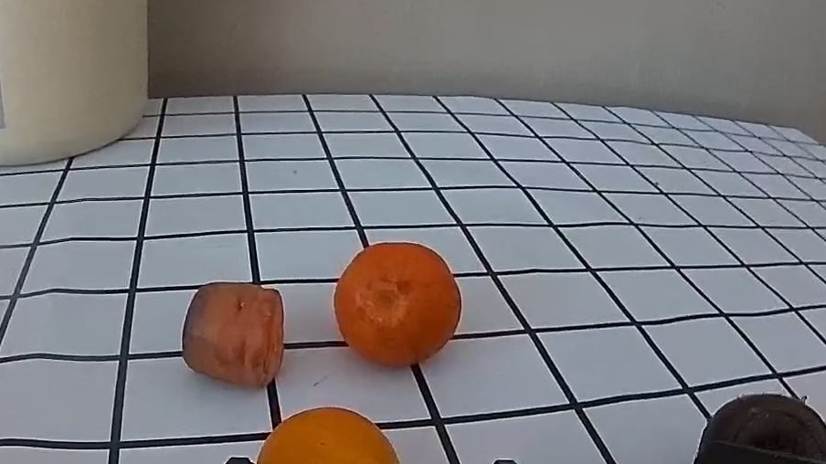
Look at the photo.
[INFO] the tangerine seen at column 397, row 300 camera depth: 8.0 inches
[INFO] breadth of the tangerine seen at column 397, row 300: 1.5 inches
